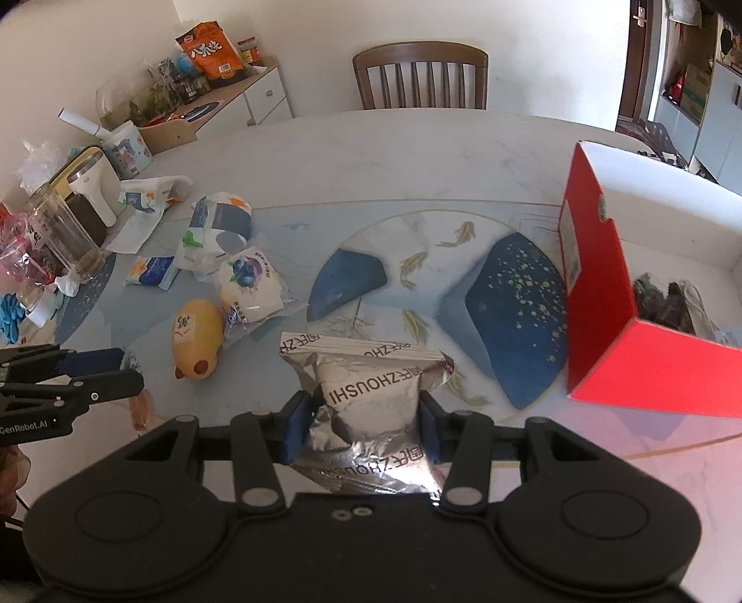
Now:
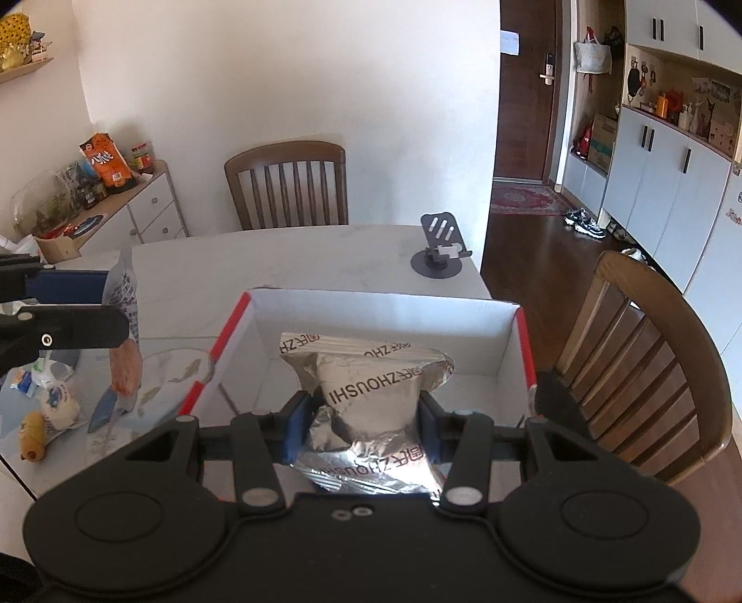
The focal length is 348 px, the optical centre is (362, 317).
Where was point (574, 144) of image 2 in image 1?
[666, 88]
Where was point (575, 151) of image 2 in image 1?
[667, 95]
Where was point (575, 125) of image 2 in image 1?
[667, 70]
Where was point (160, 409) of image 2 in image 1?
[440, 279]
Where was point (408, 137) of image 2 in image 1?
[545, 53]
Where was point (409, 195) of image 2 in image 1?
[543, 108]
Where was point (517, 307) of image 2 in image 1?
out of view
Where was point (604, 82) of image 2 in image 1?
[694, 35]
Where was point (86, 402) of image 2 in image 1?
[291, 280]
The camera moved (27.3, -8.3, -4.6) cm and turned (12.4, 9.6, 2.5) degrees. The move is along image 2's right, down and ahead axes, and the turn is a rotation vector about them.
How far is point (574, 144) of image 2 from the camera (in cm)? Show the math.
Match in image 1: (666, 88)
Lens distortion: too large to triangulate
Depth ≈ 218.6 cm
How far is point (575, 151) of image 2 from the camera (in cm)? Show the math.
Match in image 1: (667, 95)
Lens distortion: too large to triangulate
Depth ≈ 217.0 cm
